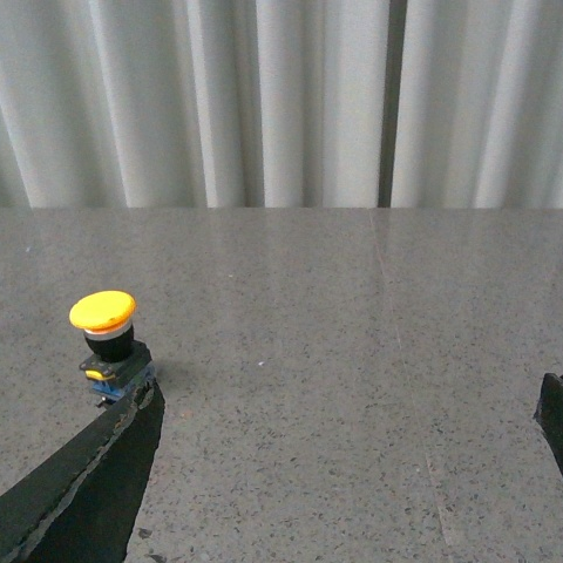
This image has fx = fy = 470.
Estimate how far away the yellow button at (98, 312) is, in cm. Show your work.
Physical span ≈ 3.8 cm
Edges: (71, 320), (134, 302)
Span in pixels = √((134 - 71)² + (320 - 302)²) = 66 px
Distance = focal length × physical span / span in pixels = 470 × 3.8 / 66 = 27.1 cm
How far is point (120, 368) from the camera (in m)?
0.297
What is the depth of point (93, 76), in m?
0.616
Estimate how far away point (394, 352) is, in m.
0.372
